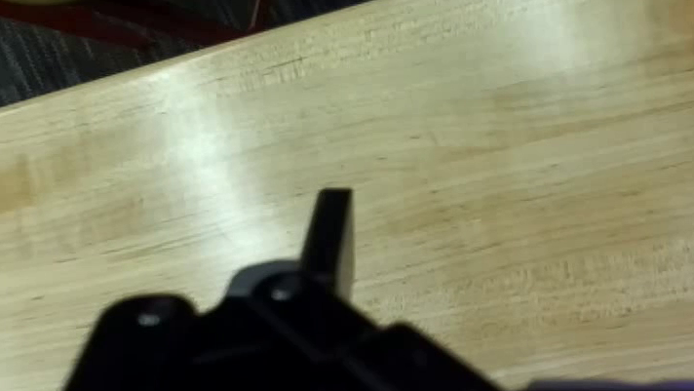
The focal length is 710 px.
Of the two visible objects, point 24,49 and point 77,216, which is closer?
point 77,216

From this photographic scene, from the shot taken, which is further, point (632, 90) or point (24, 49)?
point (24, 49)

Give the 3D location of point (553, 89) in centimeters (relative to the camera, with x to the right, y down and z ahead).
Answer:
(8.9, -4.6, 30.1)

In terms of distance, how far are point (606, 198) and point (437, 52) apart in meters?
0.10

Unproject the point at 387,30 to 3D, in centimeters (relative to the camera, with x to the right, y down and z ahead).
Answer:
(1.8, -7.5, 32.0)

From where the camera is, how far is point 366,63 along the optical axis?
32.5 centimetres

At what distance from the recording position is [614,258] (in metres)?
0.30

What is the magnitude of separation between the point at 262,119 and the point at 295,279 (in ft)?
0.76

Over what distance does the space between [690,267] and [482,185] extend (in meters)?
0.09

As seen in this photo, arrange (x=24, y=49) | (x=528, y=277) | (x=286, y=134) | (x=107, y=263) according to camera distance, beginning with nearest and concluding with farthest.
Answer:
1. (x=528, y=277)
2. (x=286, y=134)
3. (x=107, y=263)
4. (x=24, y=49)

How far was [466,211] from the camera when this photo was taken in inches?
12.54

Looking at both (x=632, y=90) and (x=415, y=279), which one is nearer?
(x=632, y=90)

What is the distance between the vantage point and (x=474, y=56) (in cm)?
31.0

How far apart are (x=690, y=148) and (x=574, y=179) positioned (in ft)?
0.16

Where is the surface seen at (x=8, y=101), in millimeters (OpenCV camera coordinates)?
(-767, -218, 1711)

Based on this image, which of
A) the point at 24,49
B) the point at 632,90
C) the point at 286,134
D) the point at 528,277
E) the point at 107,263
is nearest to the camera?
the point at 632,90

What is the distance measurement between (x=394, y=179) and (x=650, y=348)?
5.22 inches

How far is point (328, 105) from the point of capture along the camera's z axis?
333 mm

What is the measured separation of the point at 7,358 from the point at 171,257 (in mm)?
108

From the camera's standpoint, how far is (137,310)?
109 millimetres

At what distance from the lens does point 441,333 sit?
0.33m

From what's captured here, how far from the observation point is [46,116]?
0.38m

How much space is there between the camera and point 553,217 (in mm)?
307
